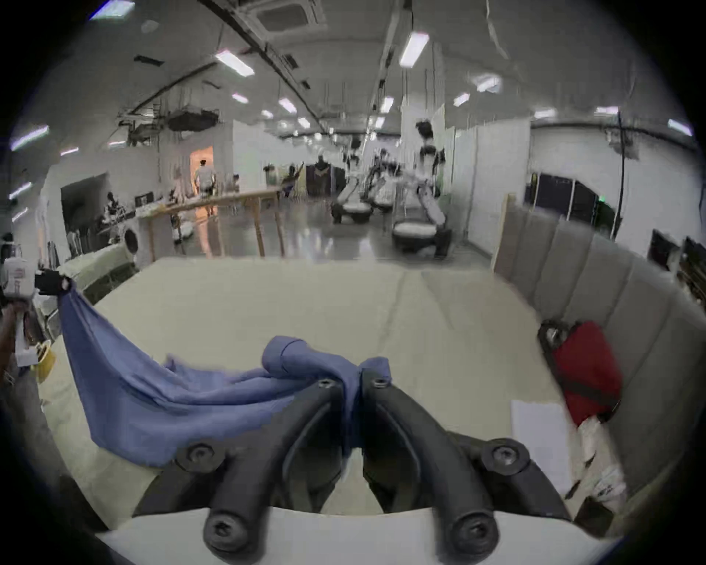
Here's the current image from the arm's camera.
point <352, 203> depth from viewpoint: 359.3 cm
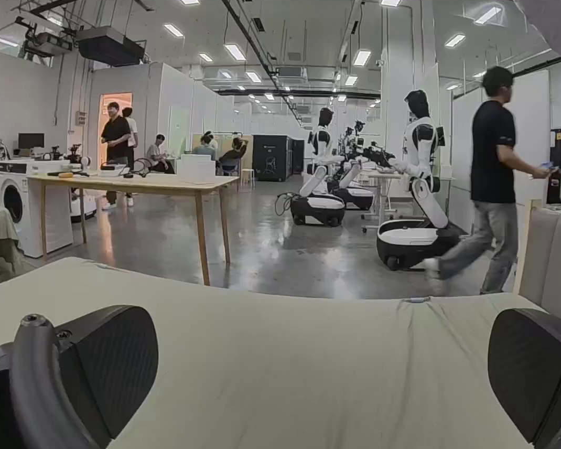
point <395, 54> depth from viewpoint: 496.6 cm
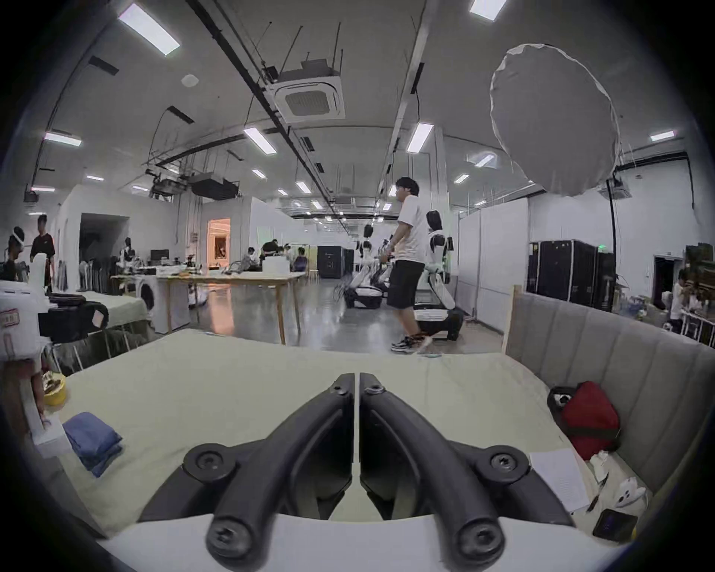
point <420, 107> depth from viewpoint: 393.9 cm
